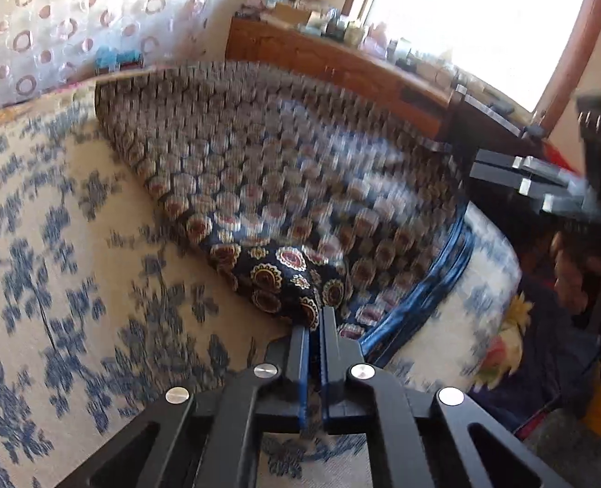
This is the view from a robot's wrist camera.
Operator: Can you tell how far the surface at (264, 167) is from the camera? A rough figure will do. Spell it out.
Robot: eight inches
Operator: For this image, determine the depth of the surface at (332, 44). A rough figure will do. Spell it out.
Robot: fifty-one inches
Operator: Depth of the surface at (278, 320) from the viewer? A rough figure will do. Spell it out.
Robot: six inches
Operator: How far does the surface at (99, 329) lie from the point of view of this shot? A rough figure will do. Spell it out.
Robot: five inches
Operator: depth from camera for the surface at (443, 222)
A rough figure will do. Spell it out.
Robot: nine inches
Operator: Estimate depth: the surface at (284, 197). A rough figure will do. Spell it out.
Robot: eight inches
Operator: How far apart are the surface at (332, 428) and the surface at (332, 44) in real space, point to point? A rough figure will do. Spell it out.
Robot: sixty-seven inches
